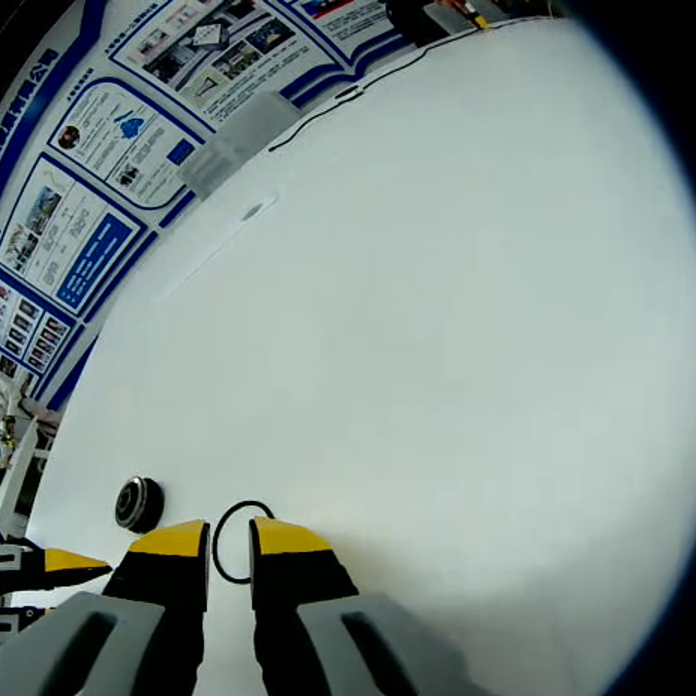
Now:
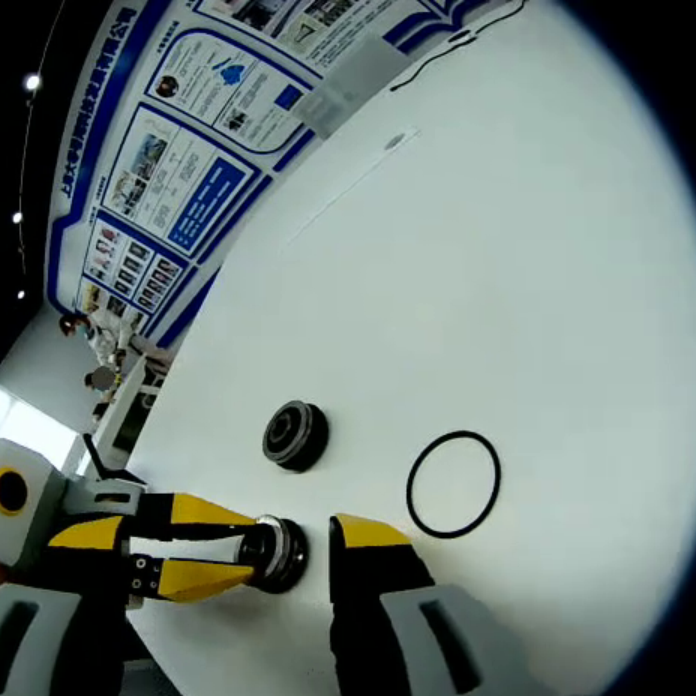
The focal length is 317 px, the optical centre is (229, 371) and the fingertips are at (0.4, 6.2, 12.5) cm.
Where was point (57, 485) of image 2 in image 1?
out of view
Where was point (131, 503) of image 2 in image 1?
[16, 561]
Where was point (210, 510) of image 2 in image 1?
[73, 559]
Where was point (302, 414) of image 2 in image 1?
[139, 488]
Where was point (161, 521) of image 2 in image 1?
[39, 571]
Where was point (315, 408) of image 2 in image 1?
[151, 482]
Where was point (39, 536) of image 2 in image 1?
out of view
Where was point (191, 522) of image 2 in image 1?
[58, 569]
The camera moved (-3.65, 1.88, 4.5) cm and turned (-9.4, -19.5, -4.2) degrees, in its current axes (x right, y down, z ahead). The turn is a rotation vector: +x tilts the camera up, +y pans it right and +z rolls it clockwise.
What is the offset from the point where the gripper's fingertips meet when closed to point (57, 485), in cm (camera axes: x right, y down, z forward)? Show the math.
In image 1: out of view, so can't triangulate
Depth by eye: about 15.7 cm
Right of the camera: about -10.0 cm
Down from the camera: about 6.7 cm
Offset = (right, down, depth) - fingertips = (-10.0, 6.7, 15.7) - (0.4, 6.2, 12.5) = (-10.4, 0.5, 3.2) cm
Would closing now pinch that exact spot? no
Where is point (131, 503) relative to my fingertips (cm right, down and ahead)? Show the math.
In image 1: (16, 561)
Lens distortion: too large to triangulate
Depth by eye: about 17.2 cm
Right of the camera: about -5.9 cm
Down from the camera: about 7.9 cm
Offset = (right, down, depth) - fingertips = (-5.9, 7.9, 17.2) - (0.4, 6.2, 12.5) = (-6.3, 1.7, 4.7) cm
Would closing now pinch that exact spot? no
